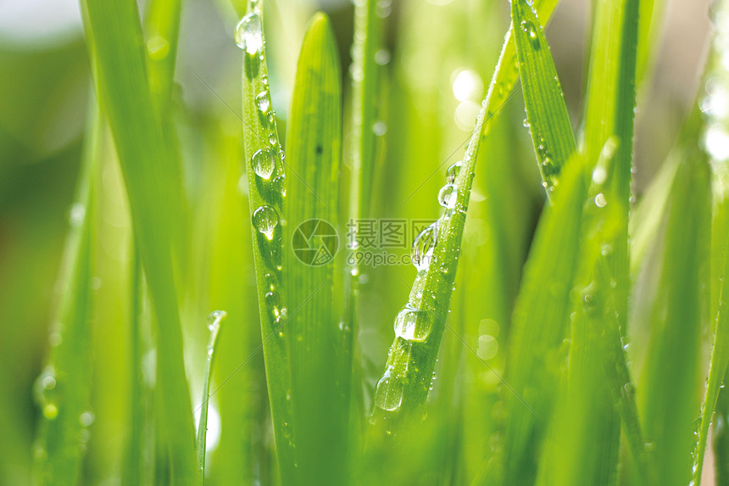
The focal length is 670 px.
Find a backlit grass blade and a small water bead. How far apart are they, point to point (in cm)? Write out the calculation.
Backlit grass blade: at (315, 265), depth ~ 5.6 cm
Small water bead: at (424, 247), depth ~ 6.6 cm
Gap in the image plane ~ 1.0 cm
Depth gap = 6.6 - 5.6 = 1.0 cm
Distance = sqrt(gap in the image plane**2 + depth gap**2) = sqrt(1.0**2 + 1.0**2) = 1.4 cm
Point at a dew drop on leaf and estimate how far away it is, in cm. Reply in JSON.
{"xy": [250, 34], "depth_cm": 5.7}
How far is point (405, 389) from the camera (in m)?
0.05
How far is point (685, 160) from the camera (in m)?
0.07
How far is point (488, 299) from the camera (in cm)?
8.8
